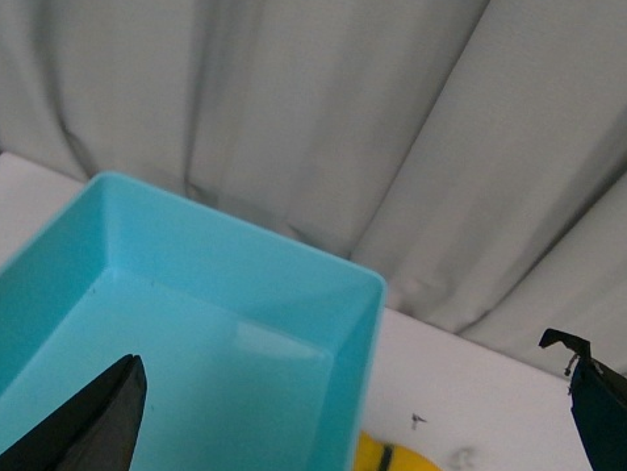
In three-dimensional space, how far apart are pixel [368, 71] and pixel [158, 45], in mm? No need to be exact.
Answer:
Roughly 153mm in a straight line.
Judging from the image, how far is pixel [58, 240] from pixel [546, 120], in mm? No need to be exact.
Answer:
~341mm
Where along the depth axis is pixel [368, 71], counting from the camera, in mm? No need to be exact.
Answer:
It's roughly 362mm from the lens.
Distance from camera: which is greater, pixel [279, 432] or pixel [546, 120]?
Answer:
My answer is pixel [279, 432].
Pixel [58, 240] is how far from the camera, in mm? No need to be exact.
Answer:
It's 366mm away.
